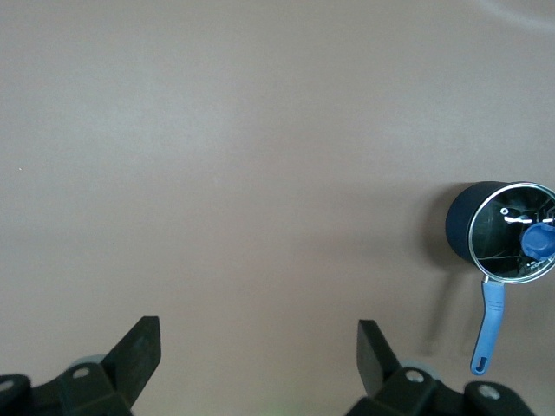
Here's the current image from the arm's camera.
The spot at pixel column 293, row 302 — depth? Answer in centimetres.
~65cm.
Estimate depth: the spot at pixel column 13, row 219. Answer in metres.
~0.61m.
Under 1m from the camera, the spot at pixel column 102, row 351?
Yes.
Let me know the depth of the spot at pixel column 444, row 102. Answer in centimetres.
~60cm.
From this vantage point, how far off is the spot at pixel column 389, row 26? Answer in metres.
~0.58m.
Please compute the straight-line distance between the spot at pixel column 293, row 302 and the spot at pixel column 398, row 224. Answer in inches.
~10in.
